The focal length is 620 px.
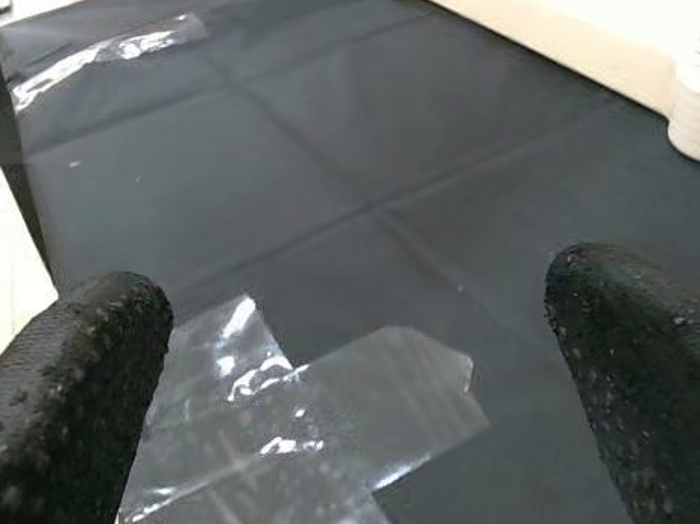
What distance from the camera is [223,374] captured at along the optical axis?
0.760 feet

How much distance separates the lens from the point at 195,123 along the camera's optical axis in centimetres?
38.4

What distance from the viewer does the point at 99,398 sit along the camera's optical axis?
0.236 feet

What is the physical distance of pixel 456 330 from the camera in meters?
0.23

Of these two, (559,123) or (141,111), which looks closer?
(559,123)

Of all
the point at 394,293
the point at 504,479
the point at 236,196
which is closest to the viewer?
the point at 504,479

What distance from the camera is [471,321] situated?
0.23 m

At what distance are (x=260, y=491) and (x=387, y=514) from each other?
41 mm

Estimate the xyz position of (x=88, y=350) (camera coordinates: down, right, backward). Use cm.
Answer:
(1.0, -3.1, -7.2)

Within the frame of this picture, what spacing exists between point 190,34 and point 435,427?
0.42 metres

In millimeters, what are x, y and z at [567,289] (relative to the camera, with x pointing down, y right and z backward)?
(4, 33, -96)

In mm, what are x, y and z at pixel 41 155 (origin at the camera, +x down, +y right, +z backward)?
(-68, -197, -383)

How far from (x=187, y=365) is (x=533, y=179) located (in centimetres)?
17.6

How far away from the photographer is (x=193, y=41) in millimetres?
488

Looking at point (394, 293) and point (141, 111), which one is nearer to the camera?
point (394, 293)

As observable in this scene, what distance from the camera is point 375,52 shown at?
1.383 feet

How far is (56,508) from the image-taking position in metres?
0.06

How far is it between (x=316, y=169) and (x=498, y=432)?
6.86 inches

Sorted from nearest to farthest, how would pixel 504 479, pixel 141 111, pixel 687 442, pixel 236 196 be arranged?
pixel 687 442 → pixel 504 479 → pixel 236 196 → pixel 141 111

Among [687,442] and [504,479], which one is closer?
[687,442]

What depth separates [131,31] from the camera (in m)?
0.53

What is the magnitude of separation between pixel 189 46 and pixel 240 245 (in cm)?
26.9

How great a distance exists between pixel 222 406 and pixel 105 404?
0.15 meters
